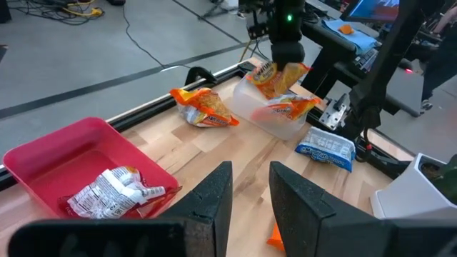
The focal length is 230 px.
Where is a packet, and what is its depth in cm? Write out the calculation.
Pixel: (202, 109)
Edge pixels: (203, 88), (204, 126)
Size in the image = √((204 − 203)² + (126 − 88)²) = 38 px
Actual size ≈ 8.1 cm
Depth = focal length × actual size / size in the image = 230 × 8.1 / 38 = 49.0 cm
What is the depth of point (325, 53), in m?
0.95
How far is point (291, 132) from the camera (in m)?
0.55
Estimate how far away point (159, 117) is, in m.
0.49
